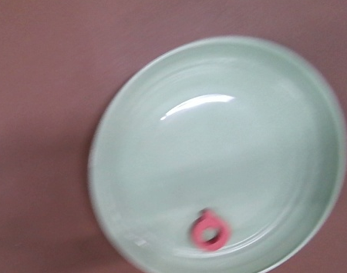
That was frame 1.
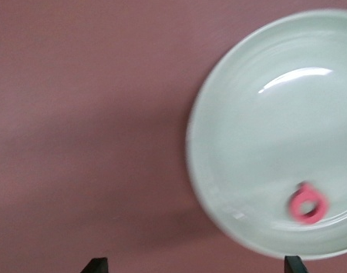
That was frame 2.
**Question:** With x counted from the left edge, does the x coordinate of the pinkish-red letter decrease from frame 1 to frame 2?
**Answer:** No

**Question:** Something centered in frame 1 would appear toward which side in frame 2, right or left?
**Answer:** Right

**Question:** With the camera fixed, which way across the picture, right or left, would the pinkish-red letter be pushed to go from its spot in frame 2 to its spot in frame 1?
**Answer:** Left

